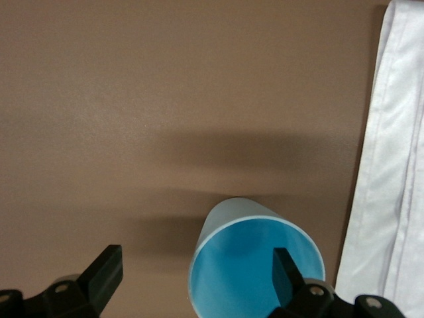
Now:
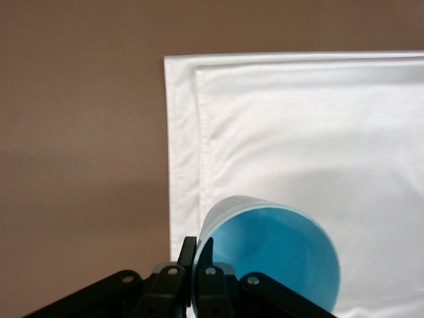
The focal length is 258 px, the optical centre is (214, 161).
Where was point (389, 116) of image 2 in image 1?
out of view
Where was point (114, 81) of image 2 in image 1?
[293, 31]
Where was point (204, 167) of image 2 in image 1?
[409, 194]
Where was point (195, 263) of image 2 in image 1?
on the gripper
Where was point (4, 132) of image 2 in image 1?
[88, 90]
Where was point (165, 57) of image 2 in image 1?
[387, 4]
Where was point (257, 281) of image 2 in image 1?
on the gripper
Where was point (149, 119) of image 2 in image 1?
[338, 104]
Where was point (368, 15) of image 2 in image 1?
out of view
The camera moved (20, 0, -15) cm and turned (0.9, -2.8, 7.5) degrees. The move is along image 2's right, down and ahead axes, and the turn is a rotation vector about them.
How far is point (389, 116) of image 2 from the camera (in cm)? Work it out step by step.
Same point in image 1: out of view, so can't triangulate
Depth: about 36.4 cm
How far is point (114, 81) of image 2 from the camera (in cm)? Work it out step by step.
Same point in image 1: (293, 31)
Lens distortion: small
With the camera's turn undone = (293, 31) rotated by (-0.9, 2.8, -7.5) degrees = (289, 24)
Parallax in x = 289 - 114 = 175 px
Pixels from centre = 289 - 214 = 75 px
Depth = (focal length * move right - pixels from centre * move ahead) / parallax = (258 * 20 - 75 * (-15)) / 175 = (5160 - (-1125)) / 175 = 6285 / 175 = 35.9 cm
